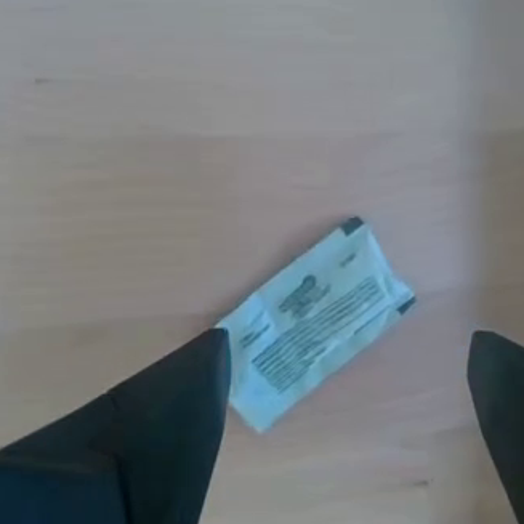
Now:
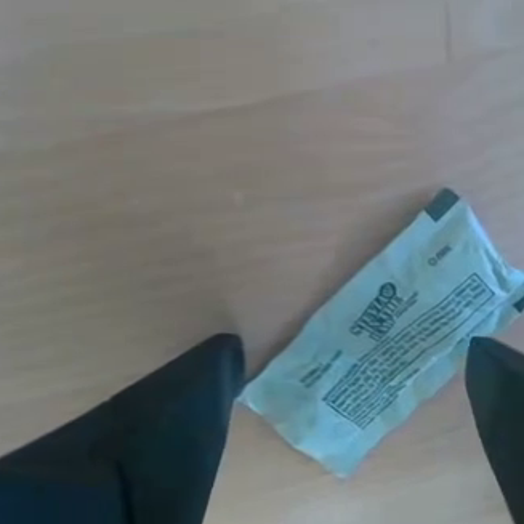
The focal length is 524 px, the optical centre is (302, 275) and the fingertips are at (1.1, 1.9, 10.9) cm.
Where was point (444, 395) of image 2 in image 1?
[343, 373]
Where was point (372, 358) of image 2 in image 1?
[293, 334]
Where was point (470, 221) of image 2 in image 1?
[370, 240]
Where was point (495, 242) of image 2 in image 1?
[387, 259]
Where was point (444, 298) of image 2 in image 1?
[349, 292]
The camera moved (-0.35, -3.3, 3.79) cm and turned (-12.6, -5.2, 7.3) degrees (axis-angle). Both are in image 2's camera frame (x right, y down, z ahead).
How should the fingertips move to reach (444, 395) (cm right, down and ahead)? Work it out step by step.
Match in image 1: (343, 373)
Lens distortion: small
Corrected for the turn = (343, 373) rotated by (12.6, 5.2, -7.3) degrees = (395, 248)
Disparity in y = 248 - 395 = -147 px
Pixels from centre = 248 - 275 = -27 px
Depth = (focal length * move down - pixels from centre * move ahead) / disparity = (524 * (-3.3) - (-27) * 3.79) / (-147) = (-1729.2 - (-102.33)) / (-147) = -1626.87 / (-147) = 11.1 cm
Right of the camera = (x - centre x) * depth / focal length = (444 - 302) * 11.1 / 524 = 3.0 cm
Down from the camera = (y - centre y) * depth / focal length = (395 - 275) * 11.1 / 524 = 2.5 cm
Offset = (right, down, depth) - fingertips = (3.0, 2.5, 11.1) - (1.1, 1.9, 10.9) = (1.9, 0.6, 0.2) cm
Between the fingers? yes
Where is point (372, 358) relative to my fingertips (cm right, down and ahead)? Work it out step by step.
Match in image 1: (293, 334)
Lens distortion: small
Corrected for the turn = (293, 334) rotated by (12.6, 5.2, -7.3) degrees = (341, 216)
Disparity in y = 216 - 358 = -142 px
Pixels from centre = 216 - 275 = -59 px
Depth = (focal length * move down - pixels from centre * move ahead) / disparity = (524 * (-3.3) - (-59) * 3.79) / (-142) = (-1729.2 - (-223.61)) / (-142) = -1505.59 / (-142) = 10.6 cm
Right of the camera = (x - centre x) * depth / focal length = (372 - 302) * 10.6 / 524 = 1.4 cm
Down from the camera = (y - centre y) * depth / focal length = (358 - 275) * 10.6 / 524 = 1.7 cm
Offset = (right, down, depth) - fingertips = (1.4, 1.7, 10.6) - (1.1, 1.9, 10.9) = (0.3, -0.2, -0.3) cm
Between the fingers? yes
